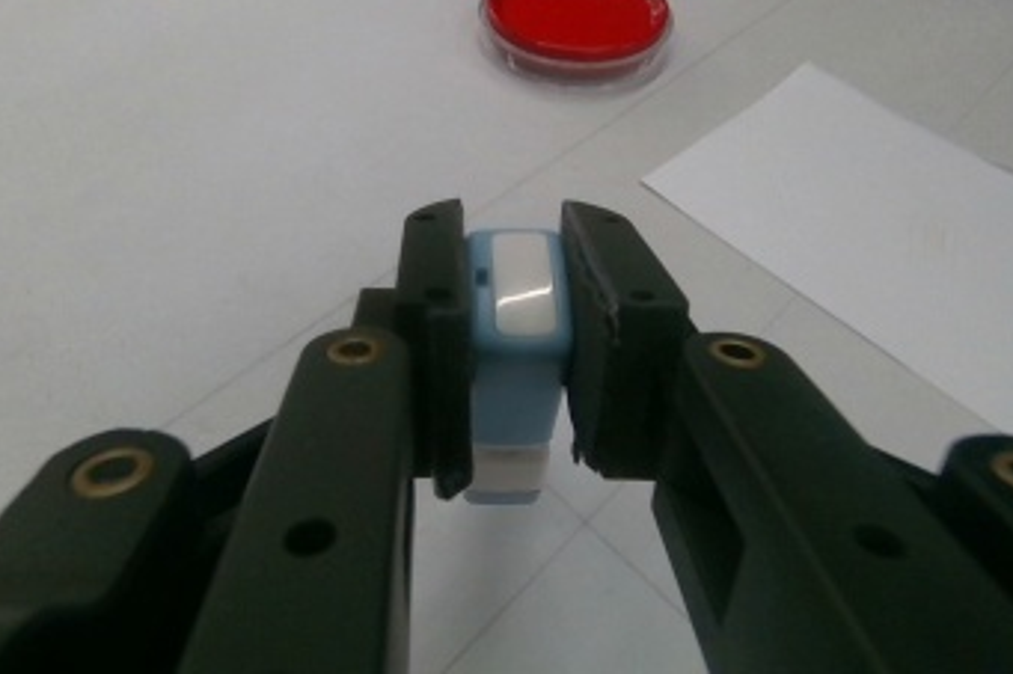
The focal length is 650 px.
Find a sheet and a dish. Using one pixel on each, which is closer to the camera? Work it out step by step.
Sheet: pixel (907, 259), depth ≈ 20.4 cm
Dish: pixel (574, 16), depth ≈ 26.3 cm
Comparison: 20.4 < 26.3
Closer to the camera: sheet
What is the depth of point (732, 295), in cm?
19.5
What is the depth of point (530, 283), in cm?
10.2
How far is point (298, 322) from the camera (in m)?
0.186
